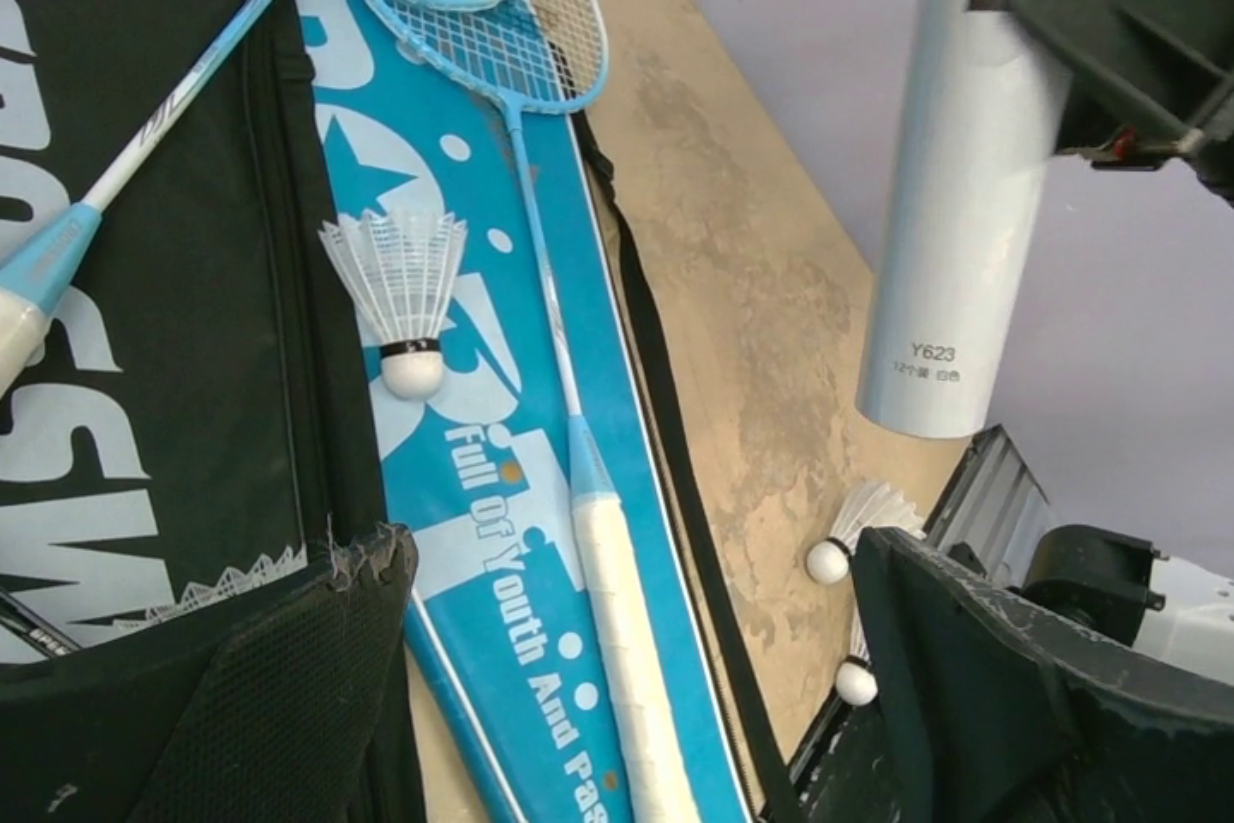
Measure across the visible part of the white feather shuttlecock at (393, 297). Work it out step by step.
Physical size ≈ 8.3 cm
Edge pixels: (393, 210), (393, 393)
Apparent size = 393 - 210 = 183 px
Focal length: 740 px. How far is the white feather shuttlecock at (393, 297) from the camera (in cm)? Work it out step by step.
Depth = focal length * physical size / apparent size = 740 * 8.3 / 183 = 33.6 cm
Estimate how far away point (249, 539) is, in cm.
27.5
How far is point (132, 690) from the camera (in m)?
0.071
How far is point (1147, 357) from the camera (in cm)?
65.9
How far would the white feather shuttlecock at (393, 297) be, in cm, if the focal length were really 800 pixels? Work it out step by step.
Depth = focal length * physical size / apparent size = 800 * 8.3 / 183 = 36.3 cm
